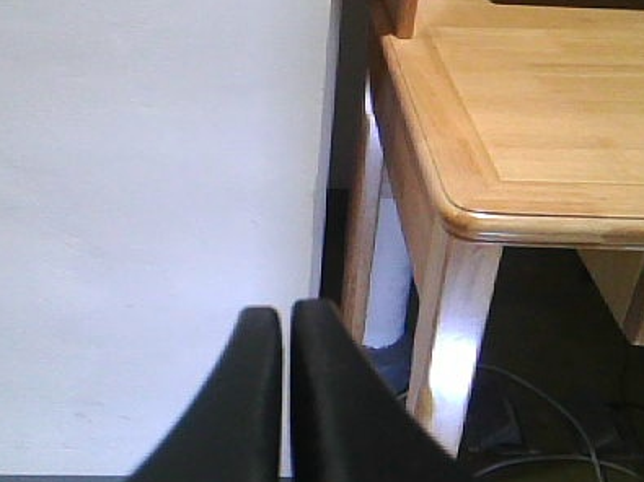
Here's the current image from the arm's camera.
- How far off is pixel 504,168 from whoever took this picture? A rough figure will do.
- 0.57 m
- Say whether pixel 129,215 is located less than 0.5 m from the camera that shot this. True or false?
- false
- Figure out whether pixel 211,176 or pixel 405,173 is nearer the camera.
- pixel 405,173
- At what distance from the camera does pixel 516,83 appear? A rough figure will do.
- 0.69 m
